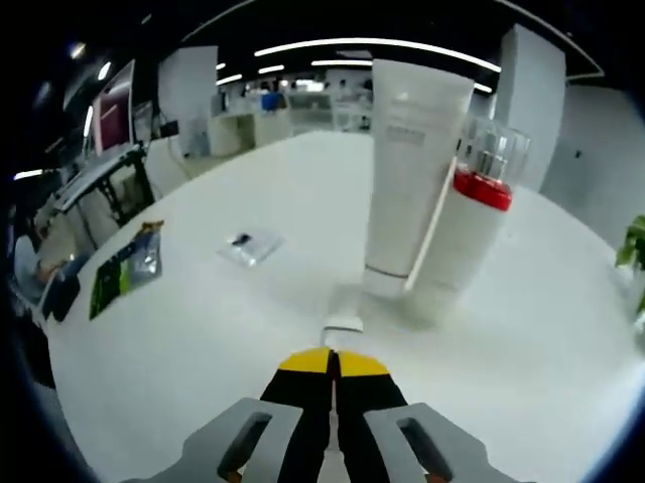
Question: What depth would a depth sensor at the camera report for the small bottle located at (343, 325)? In centimeters, please.
Answer: around 16.9 centimetres

Question: Let me know the depth of point (323, 357). In centimeters, please.
Answer: around 9.6 centimetres

Question: What is the direct line distance between point (282, 121) and the small bottle located at (343, 325)? In centimeters, please.
Answer: around 246.1 centimetres

